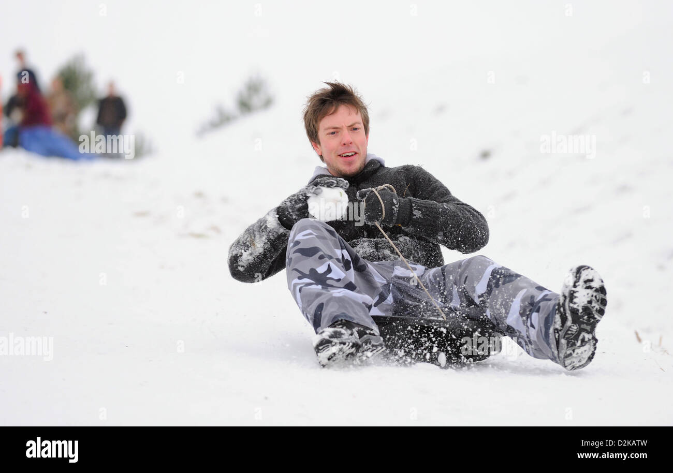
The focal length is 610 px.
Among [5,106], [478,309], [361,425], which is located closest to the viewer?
[361,425]

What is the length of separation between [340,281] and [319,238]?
0.17 m

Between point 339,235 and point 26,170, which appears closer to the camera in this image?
point 339,235

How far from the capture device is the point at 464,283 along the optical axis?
85.2 inches

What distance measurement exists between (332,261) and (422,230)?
41 centimetres

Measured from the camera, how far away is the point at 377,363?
6.63 ft

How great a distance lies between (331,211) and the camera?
234cm

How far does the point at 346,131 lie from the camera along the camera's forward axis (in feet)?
8.71

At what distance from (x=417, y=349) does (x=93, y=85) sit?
64.3ft

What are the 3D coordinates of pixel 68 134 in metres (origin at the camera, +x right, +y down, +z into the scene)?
(-8.31, -3.16, 18.94)

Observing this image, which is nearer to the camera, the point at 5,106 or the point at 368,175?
the point at 368,175

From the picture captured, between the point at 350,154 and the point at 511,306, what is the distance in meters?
1.03

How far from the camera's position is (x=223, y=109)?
59.8ft

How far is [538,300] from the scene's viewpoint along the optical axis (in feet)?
6.27

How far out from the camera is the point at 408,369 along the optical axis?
1.97 metres

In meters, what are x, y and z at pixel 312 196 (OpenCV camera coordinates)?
(-0.09, -0.15, 2.34)

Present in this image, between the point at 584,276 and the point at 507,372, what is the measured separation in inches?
18.5

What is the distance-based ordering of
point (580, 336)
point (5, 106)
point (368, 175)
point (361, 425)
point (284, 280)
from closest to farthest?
point (361, 425)
point (580, 336)
point (368, 175)
point (284, 280)
point (5, 106)

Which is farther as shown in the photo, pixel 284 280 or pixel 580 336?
pixel 284 280

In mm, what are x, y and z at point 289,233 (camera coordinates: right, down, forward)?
(-185, -13, 2377)

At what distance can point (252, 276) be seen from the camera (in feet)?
7.93

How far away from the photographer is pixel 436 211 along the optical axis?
230 centimetres

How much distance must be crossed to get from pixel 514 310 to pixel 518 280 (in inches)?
4.5
